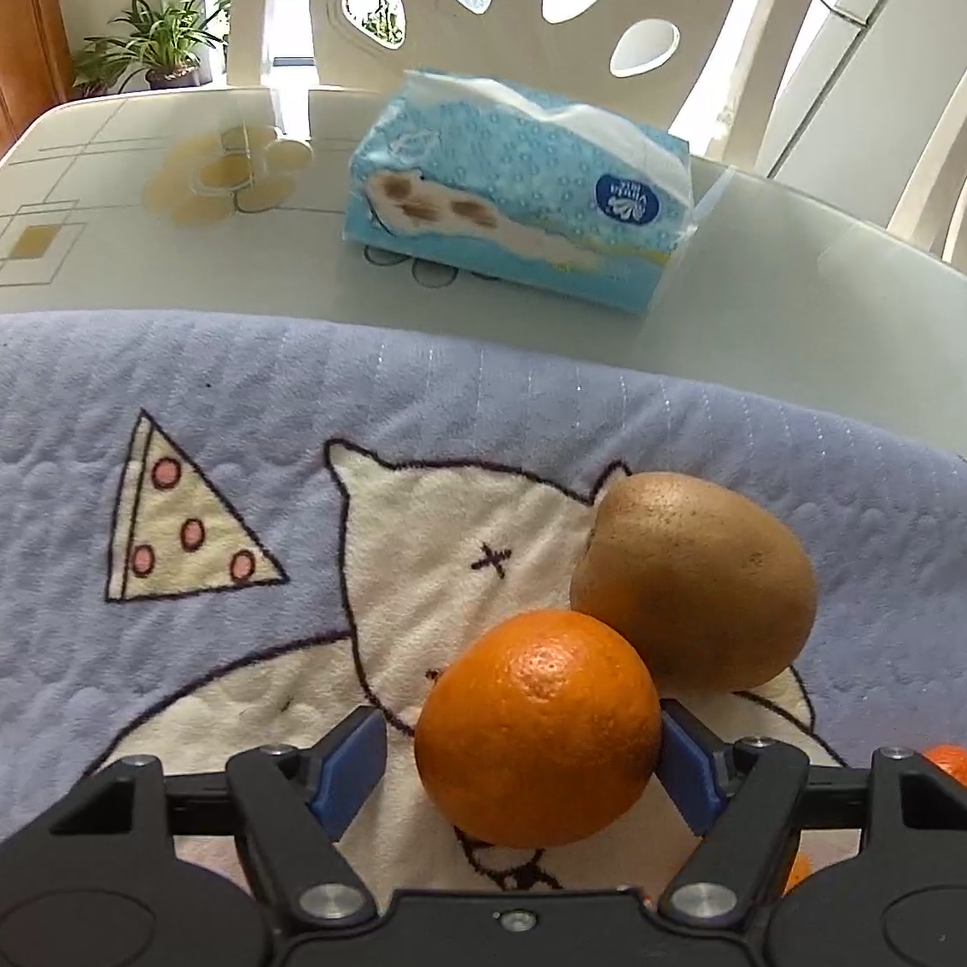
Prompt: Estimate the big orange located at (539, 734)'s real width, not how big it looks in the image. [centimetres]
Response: Approximately 5.2 centimetres

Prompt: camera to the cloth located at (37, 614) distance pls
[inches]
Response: Approximately 5.7 inches

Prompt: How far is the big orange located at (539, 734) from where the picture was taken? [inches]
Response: Approximately 4.5 inches

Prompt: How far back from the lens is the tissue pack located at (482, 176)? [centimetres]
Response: Approximately 20.4 centimetres

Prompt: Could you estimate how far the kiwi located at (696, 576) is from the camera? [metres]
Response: Approximately 0.146 metres

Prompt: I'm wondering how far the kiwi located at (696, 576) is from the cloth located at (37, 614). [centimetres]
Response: Approximately 18.0 centimetres

